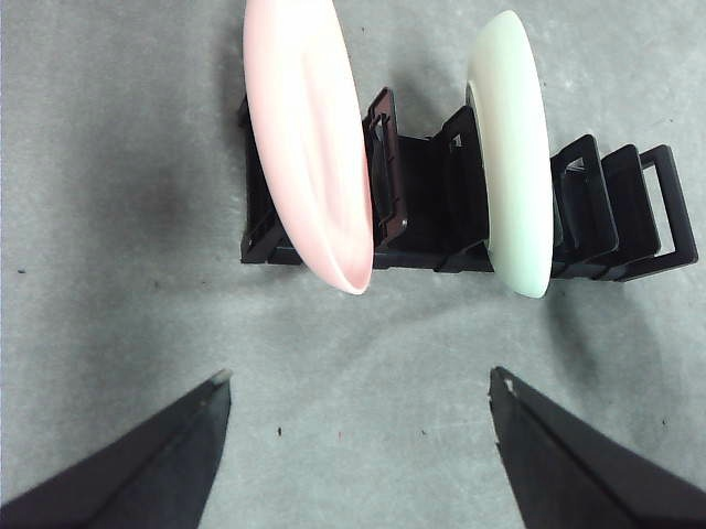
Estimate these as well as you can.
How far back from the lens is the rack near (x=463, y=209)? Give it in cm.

I'd say 40.0 cm.

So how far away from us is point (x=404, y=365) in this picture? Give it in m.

Approximately 0.383 m.

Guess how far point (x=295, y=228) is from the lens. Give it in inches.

Its depth is about 9.0 in.

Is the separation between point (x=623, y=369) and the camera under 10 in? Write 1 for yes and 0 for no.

0

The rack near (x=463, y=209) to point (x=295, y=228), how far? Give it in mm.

About 207 mm, straight-line.

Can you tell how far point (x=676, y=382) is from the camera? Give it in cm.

Estimated at 51.6 cm.

